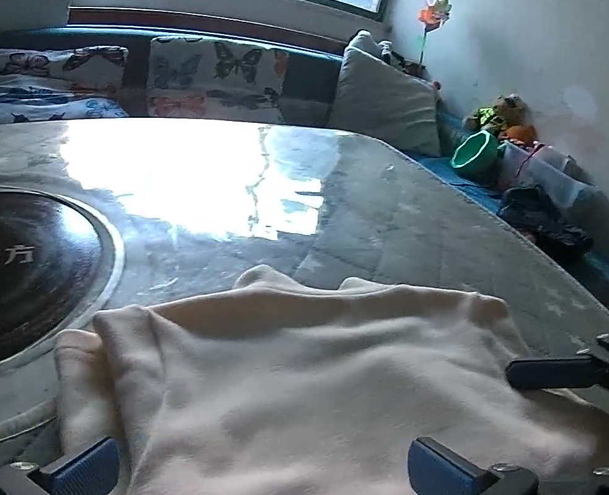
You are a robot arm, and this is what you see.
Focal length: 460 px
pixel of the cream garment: (312, 402)
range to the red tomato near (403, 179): Red tomato not visible
